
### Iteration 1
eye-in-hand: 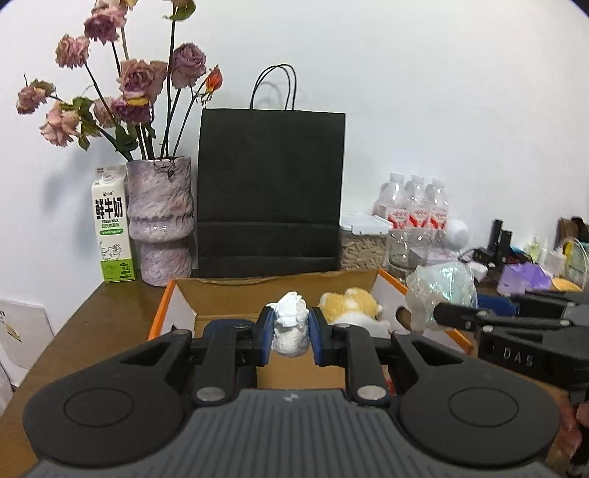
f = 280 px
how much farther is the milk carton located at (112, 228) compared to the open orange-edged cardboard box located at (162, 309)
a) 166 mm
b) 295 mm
a
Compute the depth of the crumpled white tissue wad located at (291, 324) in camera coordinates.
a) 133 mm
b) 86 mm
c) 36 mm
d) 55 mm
a
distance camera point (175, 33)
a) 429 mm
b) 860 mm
a

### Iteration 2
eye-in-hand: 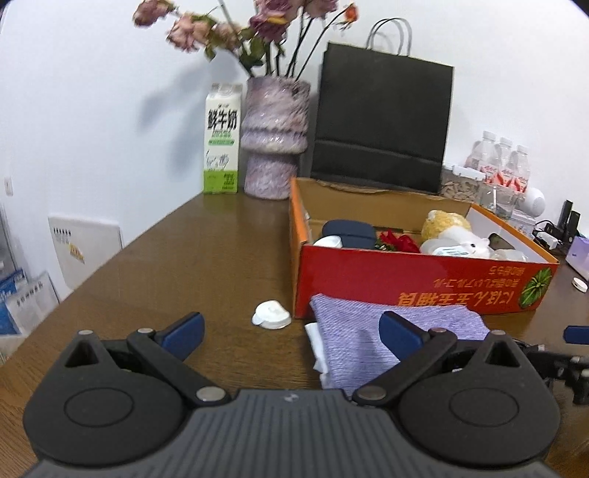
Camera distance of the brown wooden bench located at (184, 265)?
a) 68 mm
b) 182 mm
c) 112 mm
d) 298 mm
d
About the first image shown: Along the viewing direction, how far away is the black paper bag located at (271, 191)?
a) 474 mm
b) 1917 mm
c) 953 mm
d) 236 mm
a
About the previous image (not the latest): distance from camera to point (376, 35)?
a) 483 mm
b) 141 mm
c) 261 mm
a
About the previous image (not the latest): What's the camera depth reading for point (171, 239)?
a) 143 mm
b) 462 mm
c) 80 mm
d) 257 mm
b
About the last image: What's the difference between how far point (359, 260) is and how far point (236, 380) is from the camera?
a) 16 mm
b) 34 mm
b
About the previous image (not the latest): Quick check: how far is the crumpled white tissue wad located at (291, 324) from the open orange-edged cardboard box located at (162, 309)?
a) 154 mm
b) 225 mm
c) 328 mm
b
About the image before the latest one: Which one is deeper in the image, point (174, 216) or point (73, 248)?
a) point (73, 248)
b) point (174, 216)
a
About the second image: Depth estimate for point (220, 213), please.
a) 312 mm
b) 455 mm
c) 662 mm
b
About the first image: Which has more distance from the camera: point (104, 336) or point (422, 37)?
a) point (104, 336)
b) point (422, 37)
b
